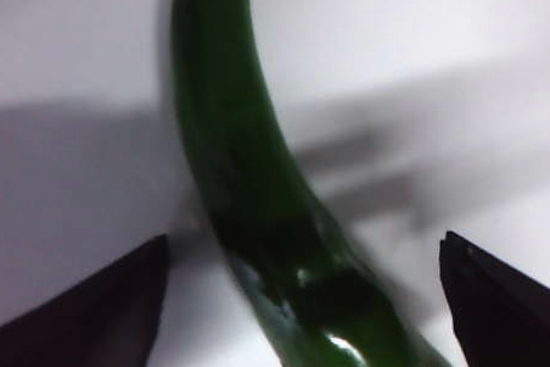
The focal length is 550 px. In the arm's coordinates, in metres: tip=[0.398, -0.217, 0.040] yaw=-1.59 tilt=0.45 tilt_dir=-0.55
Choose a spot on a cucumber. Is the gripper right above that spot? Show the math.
Cucumber: at (270, 213)
Spot straight below the gripper: (304, 252)
Gap right in the image ≈ -0.010 m
Gap up in the image ≈ 0.011 m
Image right, in the arm's axes = (cos(yaw), sin(yaw)) = (cos(-1.59), sin(-1.59)) = (-0.019, -1.000)
Image up, in the arm's axes = (-sin(yaw), cos(yaw)) = (1.000, -0.019)
Move = gap right × image right + gap up × image up = -0.010 × (-0.019, -1.000) + 0.011 × (1.000, -0.019) = (0.011, 0.010) m
New position = tip + move = (0.398, -0.217) + (0.011, 0.010) = (0.409, -0.207) m
Distance to move = √(0.011² + 0.010²) = 0.015 m
Lined up (within 0.02 m)? 0.015 < 0.02, so yes
